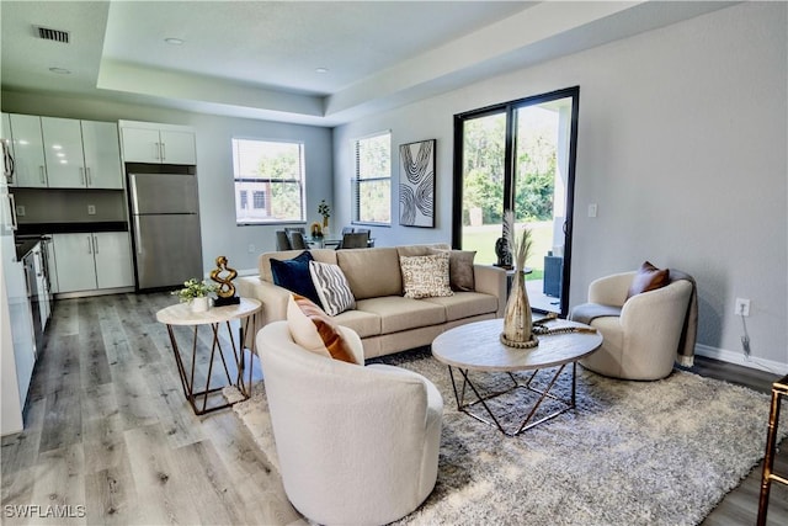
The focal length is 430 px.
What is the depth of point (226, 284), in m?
2.658
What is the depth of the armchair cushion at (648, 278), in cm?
298.6
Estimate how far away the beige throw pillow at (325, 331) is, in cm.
161.4
